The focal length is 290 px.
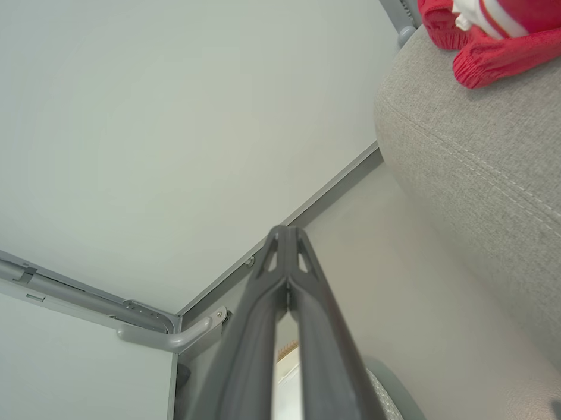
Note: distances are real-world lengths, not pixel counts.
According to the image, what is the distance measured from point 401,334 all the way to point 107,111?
672 mm

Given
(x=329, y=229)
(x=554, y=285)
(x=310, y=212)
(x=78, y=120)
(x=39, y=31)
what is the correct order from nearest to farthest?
(x=554, y=285) → (x=39, y=31) → (x=78, y=120) → (x=329, y=229) → (x=310, y=212)

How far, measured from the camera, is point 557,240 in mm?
159

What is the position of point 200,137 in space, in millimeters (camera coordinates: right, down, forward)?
(-168, -152, 609)

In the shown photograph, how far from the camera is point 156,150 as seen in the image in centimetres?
60.5

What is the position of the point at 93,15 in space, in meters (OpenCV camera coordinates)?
(-0.302, -0.316, 0.452)

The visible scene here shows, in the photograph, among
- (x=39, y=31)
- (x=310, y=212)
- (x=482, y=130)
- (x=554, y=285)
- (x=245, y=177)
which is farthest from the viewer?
(x=310, y=212)

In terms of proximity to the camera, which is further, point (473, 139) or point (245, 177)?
point (245, 177)

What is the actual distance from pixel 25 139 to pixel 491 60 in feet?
2.349

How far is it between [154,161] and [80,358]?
0.470 metres

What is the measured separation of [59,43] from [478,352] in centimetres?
81.2

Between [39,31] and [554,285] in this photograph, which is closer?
[554,285]

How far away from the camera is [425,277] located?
1.717ft

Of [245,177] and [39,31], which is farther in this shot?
[245,177]

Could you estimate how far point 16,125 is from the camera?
1.697 ft

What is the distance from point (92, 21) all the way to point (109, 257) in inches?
21.09

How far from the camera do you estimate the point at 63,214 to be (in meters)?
0.645

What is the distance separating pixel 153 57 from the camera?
0.508 metres

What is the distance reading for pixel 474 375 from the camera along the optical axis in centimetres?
40.2

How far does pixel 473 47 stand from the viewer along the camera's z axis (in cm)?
19.0

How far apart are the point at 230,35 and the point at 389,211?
18.92 inches

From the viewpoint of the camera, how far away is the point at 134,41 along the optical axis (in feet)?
1.600

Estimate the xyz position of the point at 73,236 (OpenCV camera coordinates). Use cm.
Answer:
(-49.8, 6.3, 68.6)
